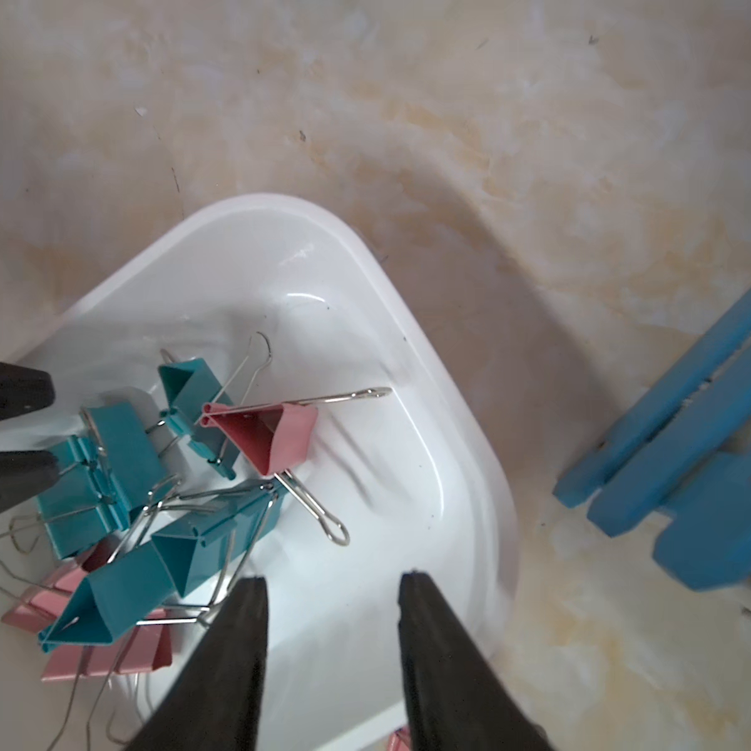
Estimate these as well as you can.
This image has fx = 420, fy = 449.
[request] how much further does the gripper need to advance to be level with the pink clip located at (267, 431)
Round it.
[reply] I'd say 3 in.
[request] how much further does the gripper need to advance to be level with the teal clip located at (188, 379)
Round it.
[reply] I'd say 3 in.
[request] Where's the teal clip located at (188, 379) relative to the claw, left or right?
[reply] Easy: left.
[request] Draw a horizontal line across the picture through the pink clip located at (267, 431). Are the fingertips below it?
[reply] Yep.
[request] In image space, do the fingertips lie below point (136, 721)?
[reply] Nope.
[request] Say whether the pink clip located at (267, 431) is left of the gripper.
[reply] yep
